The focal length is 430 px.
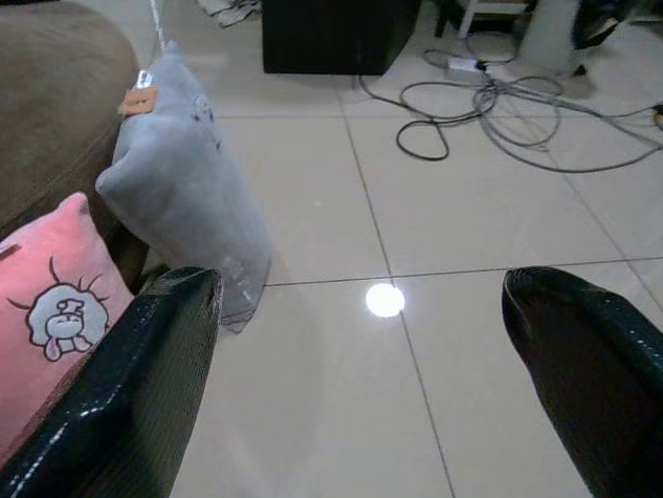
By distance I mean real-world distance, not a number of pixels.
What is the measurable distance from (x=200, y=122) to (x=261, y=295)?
0.34 m

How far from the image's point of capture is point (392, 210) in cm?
95.0

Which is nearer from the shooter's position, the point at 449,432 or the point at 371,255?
the point at 449,432

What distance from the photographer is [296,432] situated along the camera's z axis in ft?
2.08

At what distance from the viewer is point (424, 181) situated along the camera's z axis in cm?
101.7

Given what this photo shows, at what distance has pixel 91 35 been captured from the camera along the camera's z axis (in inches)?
23.88

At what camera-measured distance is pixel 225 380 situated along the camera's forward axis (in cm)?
67.5

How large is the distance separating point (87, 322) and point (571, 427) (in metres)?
0.44

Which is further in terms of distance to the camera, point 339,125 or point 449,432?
point 339,125

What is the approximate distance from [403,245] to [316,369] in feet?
1.07

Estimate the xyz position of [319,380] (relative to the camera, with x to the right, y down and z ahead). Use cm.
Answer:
(-1.9, 21.2, 69.1)

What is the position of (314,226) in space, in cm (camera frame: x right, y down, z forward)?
(-3.6, -4.6, 90.1)

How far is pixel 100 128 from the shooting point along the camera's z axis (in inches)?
20.60

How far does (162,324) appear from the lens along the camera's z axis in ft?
0.23

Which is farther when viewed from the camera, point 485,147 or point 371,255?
point 485,147

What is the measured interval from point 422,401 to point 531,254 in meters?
0.42

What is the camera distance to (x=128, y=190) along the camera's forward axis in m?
0.46

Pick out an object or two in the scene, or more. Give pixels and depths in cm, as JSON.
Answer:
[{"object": "grey pillow", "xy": [190, 197], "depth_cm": 52.7}, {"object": "pink pillow", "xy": [48, 312], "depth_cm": 37.5}]
